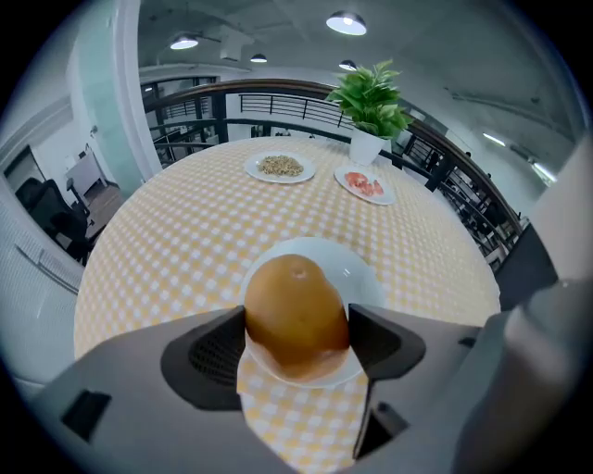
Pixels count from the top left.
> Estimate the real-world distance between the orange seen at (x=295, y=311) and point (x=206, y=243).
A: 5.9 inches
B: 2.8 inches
A
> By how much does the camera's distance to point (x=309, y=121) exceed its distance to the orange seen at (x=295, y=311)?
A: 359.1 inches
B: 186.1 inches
B
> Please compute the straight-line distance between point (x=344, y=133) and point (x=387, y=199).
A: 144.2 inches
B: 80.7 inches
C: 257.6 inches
C
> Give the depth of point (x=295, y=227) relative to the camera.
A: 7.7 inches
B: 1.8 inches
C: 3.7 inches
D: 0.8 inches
A
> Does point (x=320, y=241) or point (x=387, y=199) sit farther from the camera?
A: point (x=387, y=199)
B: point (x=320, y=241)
A
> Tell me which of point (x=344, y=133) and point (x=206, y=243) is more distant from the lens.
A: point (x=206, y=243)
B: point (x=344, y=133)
B
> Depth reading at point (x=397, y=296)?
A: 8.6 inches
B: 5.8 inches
B
